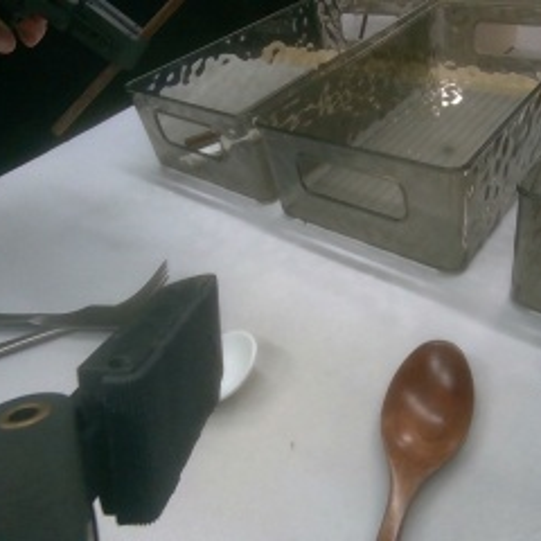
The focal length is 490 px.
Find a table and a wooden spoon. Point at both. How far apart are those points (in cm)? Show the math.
Table: at (43, 246), depth ≈ 39.6 cm
Wooden spoon: at (422, 429), depth ≈ 21.8 cm
Difference across the image ≈ 29.2 cm
Depth difference = 39.6 - 21.8 = 17.8 cm
Distance = √(difference across the image² + depth difference²) = √(29.2² + 17.8²) = 34.2 cm
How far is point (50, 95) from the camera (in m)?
0.604
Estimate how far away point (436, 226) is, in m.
0.283
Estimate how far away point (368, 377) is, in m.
0.259
